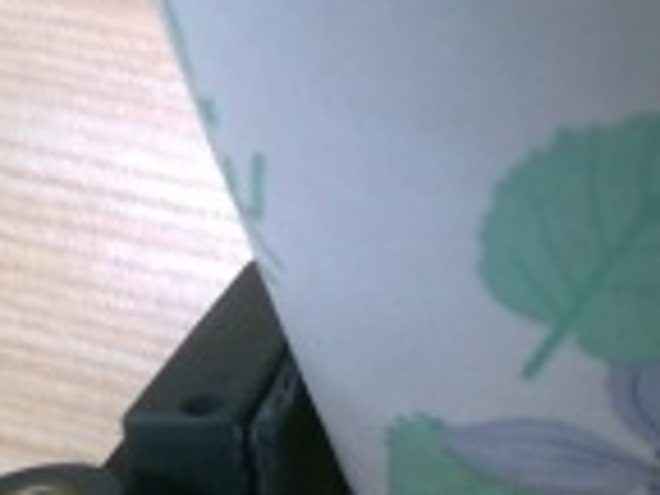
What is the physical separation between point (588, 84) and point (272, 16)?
14mm

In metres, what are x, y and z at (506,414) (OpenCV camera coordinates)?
(0.010, 0.009, 0.055)

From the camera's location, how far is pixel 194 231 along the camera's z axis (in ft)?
0.504

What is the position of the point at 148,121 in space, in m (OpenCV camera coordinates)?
(-0.027, -0.020, 0.168)

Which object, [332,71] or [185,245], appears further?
[185,245]

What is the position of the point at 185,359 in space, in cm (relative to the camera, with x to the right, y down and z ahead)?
(-1.0, 0.9, 8.1)

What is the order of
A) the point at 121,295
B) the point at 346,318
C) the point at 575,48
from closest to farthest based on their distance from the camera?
1. the point at 575,48
2. the point at 346,318
3. the point at 121,295

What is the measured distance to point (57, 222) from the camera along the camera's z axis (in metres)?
0.162

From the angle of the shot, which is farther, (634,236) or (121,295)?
(121,295)

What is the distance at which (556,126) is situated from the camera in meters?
0.041

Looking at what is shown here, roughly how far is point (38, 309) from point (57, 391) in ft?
0.047

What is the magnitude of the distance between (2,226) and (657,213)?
13.7 cm

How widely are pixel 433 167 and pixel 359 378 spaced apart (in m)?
0.021

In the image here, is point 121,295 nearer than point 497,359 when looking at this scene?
No

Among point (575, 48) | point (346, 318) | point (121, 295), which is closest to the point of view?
point (575, 48)

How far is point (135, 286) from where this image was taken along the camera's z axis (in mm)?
151

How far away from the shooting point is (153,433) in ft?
0.241

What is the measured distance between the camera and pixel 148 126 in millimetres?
168

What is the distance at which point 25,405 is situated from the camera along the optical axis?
14.6 centimetres

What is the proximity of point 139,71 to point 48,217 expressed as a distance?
29mm

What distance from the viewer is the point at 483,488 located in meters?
0.061

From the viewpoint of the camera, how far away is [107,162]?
166mm
